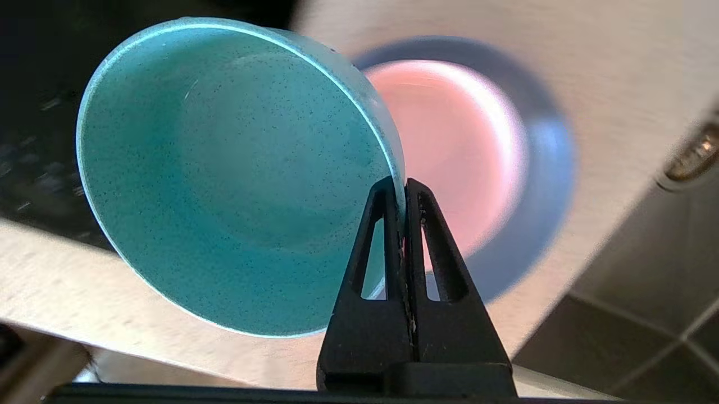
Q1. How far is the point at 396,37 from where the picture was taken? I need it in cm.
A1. Estimated at 22.8 cm.

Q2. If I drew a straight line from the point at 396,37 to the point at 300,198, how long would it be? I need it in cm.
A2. That's roughly 11.9 cm.

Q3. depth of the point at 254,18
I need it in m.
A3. The point at 254,18 sits about 0.218 m away.

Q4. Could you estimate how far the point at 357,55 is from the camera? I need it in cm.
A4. Somewhere near 23.0 cm.

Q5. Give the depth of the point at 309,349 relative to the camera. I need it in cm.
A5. The camera is 32.6 cm from the point at 309,349.

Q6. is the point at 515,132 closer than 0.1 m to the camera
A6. No.

